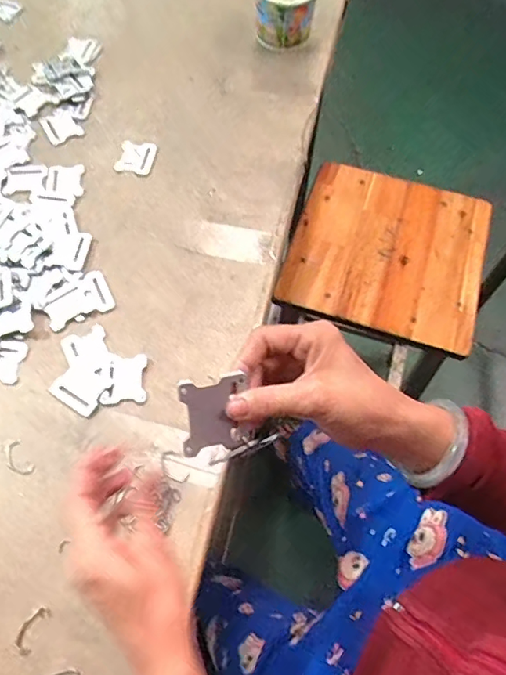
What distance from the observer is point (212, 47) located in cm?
73.1

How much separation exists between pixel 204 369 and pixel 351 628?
30.2 centimetres

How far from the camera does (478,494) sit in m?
0.355

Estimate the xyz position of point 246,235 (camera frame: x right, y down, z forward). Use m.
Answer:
(-0.008, -0.121, 0.598)

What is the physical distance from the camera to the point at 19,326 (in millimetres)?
524

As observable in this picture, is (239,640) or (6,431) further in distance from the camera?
(239,640)

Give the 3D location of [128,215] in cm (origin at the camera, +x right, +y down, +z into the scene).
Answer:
(-14.8, -14.5, 60.4)

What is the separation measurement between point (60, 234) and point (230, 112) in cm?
29.0

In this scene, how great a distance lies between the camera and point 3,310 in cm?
52.5

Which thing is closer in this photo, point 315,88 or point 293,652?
point 293,652

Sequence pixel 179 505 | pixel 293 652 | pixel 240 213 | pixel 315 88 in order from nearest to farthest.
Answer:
pixel 179 505, pixel 293 652, pixel 240 213, pixel 315 88

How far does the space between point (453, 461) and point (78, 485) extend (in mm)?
250

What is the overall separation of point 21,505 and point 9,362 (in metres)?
0.144

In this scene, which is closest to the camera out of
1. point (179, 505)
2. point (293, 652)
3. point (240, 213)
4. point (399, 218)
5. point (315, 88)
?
point (179, 505)

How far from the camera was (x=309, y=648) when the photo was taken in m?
0.518

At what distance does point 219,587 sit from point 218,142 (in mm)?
618

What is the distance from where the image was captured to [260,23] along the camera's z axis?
0.725 m

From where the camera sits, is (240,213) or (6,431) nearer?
(6,431)

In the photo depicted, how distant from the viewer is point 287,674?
507mm

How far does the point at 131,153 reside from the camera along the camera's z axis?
0.641 metres

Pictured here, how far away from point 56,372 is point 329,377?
318 mm

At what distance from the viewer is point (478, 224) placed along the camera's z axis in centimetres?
81.7

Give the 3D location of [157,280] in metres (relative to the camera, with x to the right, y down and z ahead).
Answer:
(-0.106, -0.063, 0.563)
